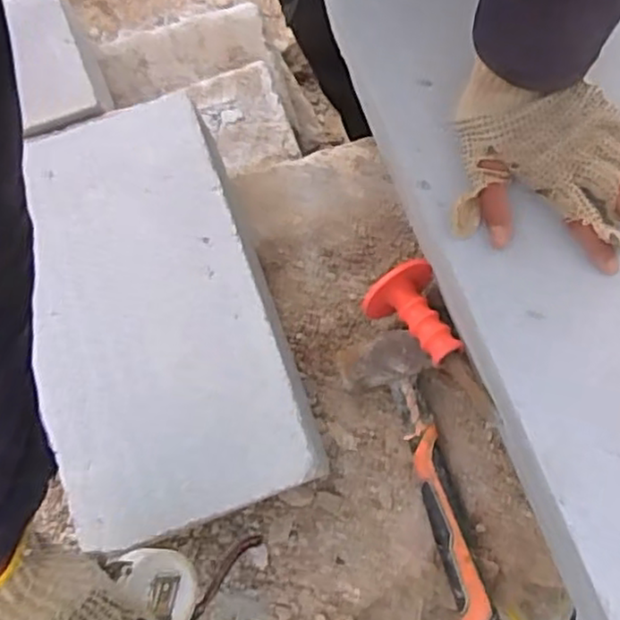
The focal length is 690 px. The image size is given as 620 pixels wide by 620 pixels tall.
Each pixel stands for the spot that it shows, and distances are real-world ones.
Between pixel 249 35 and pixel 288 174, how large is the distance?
0.401 metres

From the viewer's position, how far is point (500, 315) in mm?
478

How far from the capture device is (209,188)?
634mm

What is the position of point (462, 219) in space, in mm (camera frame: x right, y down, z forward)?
(109, -65, 482)

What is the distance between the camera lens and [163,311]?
61.5 cm

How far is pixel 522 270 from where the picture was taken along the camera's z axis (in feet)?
1.570

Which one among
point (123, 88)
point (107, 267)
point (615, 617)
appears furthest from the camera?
point (123, 88)

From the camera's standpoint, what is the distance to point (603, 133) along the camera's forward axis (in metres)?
0.458

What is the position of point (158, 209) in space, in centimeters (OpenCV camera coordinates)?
(-13.0, -8.8, 63.6)

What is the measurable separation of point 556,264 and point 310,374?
29.9cm

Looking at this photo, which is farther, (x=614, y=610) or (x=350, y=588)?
(x=350, y=588)

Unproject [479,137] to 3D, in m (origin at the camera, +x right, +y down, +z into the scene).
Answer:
(0.119, -0.120, 0.467)

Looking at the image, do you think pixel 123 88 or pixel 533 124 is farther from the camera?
pixel 123 88

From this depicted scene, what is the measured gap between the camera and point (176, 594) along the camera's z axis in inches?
20.25

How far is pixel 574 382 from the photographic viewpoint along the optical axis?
0.469m

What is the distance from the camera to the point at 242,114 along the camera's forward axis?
918 mm

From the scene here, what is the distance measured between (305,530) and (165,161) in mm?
366

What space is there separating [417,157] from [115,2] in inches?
39.74

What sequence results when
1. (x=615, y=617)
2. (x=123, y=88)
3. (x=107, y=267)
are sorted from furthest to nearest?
(x=123, y=88) > (x=107, y=267) > (x=615, y=617)

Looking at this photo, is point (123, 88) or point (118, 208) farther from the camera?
point (123, 88)

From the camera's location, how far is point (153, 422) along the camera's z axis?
59.3 centimetres

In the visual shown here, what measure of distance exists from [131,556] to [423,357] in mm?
305

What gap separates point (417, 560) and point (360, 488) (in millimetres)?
89
